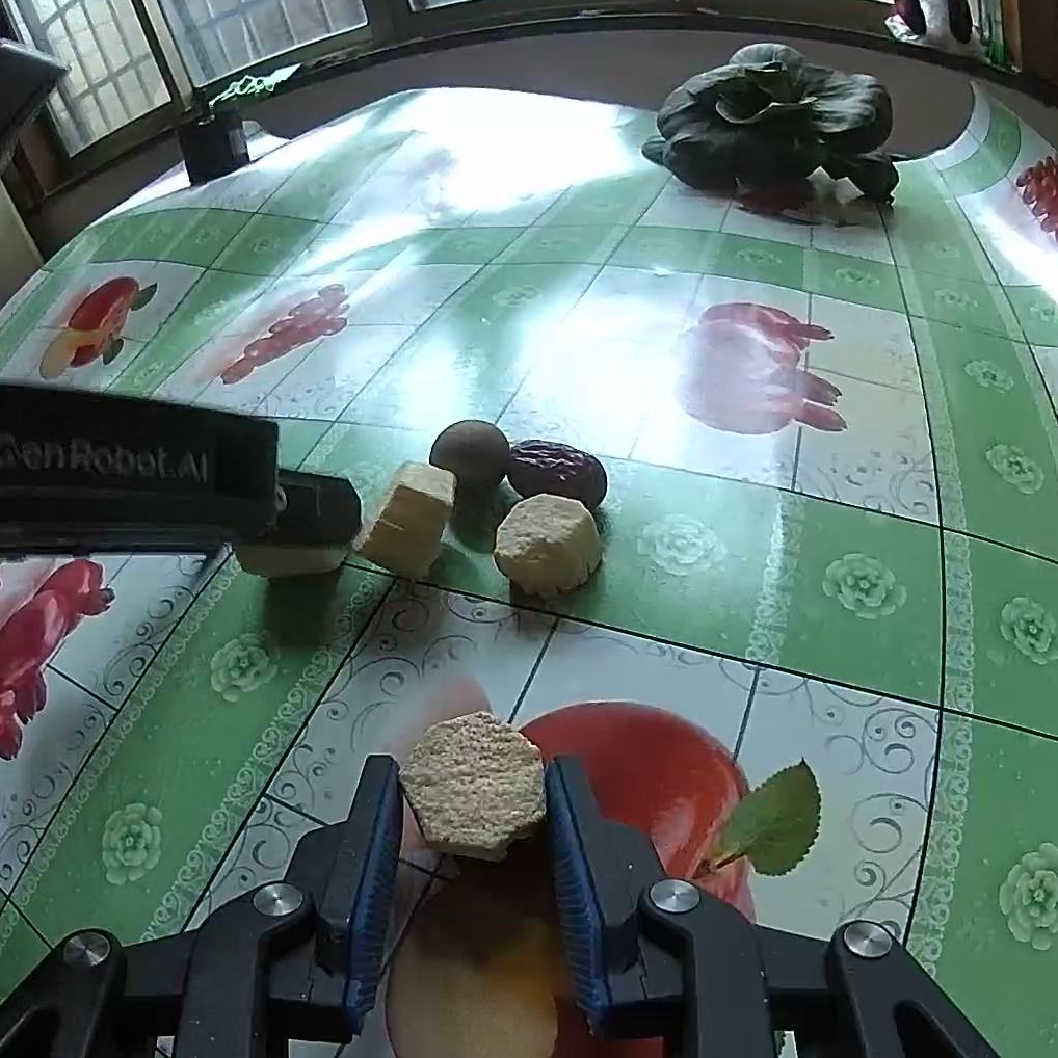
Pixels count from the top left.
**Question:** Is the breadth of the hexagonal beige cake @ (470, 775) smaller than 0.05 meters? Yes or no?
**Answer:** Yes

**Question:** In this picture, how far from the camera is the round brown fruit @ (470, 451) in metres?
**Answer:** Approximately 0.174 meters

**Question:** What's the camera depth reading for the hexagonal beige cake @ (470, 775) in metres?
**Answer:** Approximately 0.116 meters

